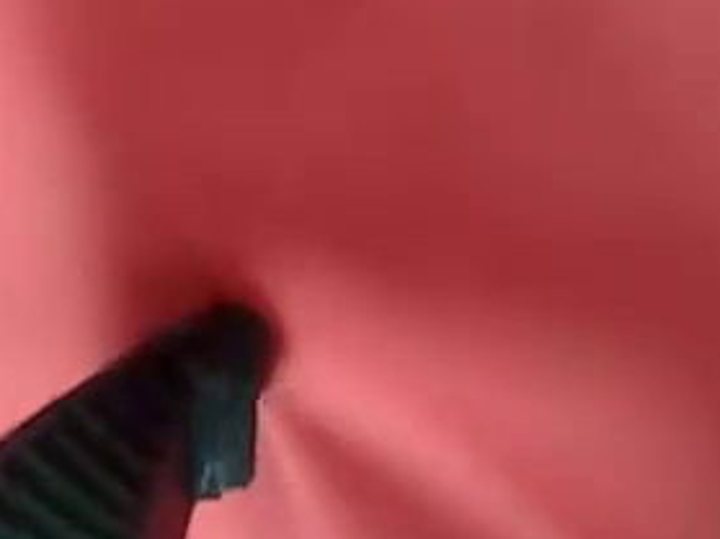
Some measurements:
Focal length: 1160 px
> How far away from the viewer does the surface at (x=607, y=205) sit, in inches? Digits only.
4.6
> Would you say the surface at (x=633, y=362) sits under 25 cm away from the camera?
yes
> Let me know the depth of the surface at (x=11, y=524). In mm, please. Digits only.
97
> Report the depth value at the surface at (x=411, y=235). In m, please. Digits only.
0.122
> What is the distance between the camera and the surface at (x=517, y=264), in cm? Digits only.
12.0
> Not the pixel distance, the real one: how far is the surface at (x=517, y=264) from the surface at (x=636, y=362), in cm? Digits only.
1.6
